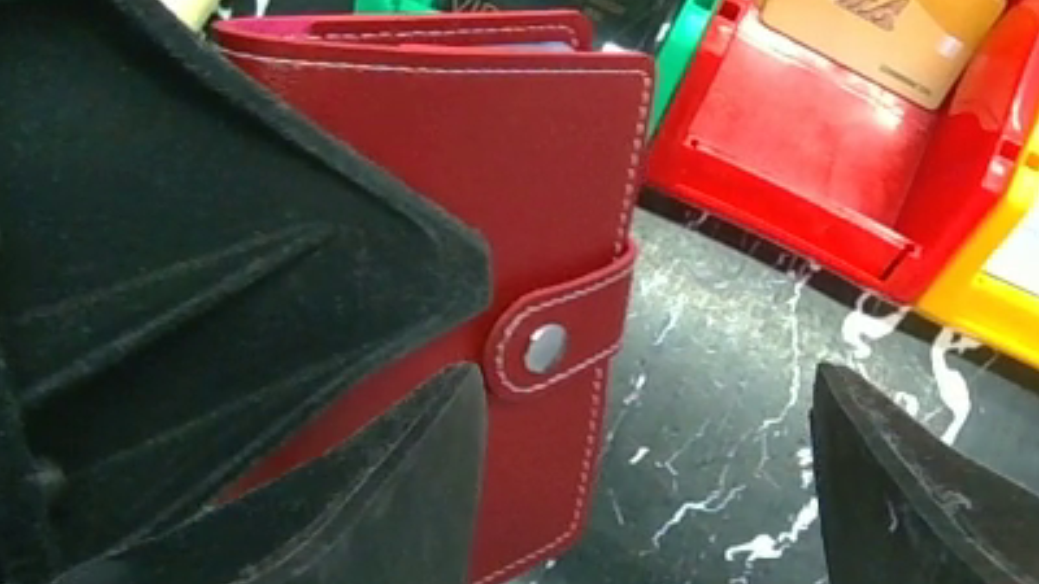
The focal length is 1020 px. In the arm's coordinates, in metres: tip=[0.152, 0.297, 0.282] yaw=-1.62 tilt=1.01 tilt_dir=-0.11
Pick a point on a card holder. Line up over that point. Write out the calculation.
Card holder: pixel (494, 112)
Spot straight below the gripper: (616, 397)
Gap right in the image ≈ -0.024 m
Gap up in the image ≈ 0.044 m
Image right, in the arm's axes = (cos(yaw), sin(yaw)) = (cos(-1.62), sin(-1.62)) = (-0.049, -0.999)
Image up, in the arm's axes = (-sin(yaw), cos(yaw)) = (0.999, -0.049)
Move = gap right * image right + gap up * image up = -0.024 * (-0.049, -0.999) + 0.044 * (0.999, -0.049) = (0.045, 0.022) m
New position = tip + move = (0.152, 0.297) + (0.045, 0.022) = (0.197, 0.319) m
Distance to move = sqrt(0.045^2 + 0.022^2) = 0.050 m
Lined up already (within 0.02 m)? 0.050 >= 0.02, so no
